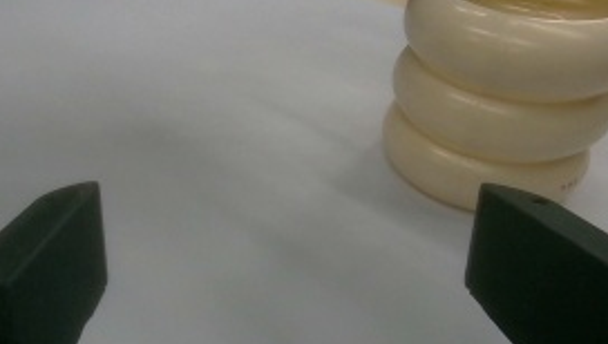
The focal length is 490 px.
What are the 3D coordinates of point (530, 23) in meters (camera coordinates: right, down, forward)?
(0.087, -0.058, 0.200)

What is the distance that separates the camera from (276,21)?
43.2cm

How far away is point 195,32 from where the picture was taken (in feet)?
1.342

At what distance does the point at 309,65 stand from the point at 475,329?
0.229m

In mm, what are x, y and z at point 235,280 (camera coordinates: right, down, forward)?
(-31, 49, 215)

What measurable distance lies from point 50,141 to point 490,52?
244 millimetres

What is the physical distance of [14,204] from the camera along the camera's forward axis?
24.0cm

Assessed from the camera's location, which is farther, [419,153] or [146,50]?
[146,50]

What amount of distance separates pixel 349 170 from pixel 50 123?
192 millimetres

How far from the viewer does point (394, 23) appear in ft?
1.444

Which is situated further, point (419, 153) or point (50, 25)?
point (50, 25)

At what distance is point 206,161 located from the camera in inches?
10.95

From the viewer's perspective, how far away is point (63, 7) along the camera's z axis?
0.438m

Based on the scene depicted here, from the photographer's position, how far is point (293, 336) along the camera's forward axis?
197mm

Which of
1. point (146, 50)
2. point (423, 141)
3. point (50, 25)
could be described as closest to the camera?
point (423, 141)

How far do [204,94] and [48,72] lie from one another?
0.125 metres

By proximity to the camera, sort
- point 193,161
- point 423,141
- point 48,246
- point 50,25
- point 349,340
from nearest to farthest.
1. point 48,246
2. point 349,340
3. point 423,141
4. point 193,161
5. point 50,25

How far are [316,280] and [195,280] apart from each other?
0.177 feet

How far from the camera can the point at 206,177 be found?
267 millimetres

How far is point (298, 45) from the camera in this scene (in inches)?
15.68

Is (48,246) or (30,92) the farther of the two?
(30,92)

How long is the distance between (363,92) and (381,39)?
0.298ft

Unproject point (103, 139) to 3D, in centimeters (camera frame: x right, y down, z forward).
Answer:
(-12.4, -2.0, 28.8)
